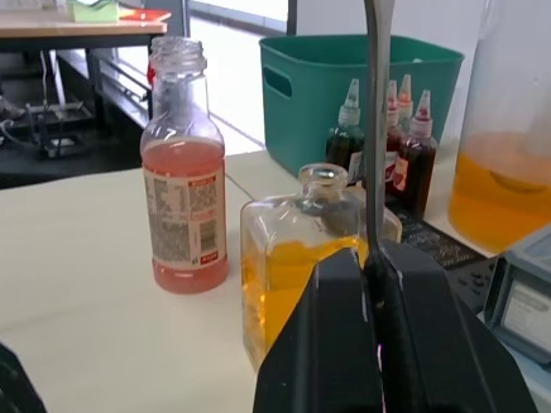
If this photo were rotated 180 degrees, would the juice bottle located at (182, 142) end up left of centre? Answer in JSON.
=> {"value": "no"}
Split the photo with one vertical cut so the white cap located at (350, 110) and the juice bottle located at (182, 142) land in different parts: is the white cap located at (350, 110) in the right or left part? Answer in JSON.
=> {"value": "right"}
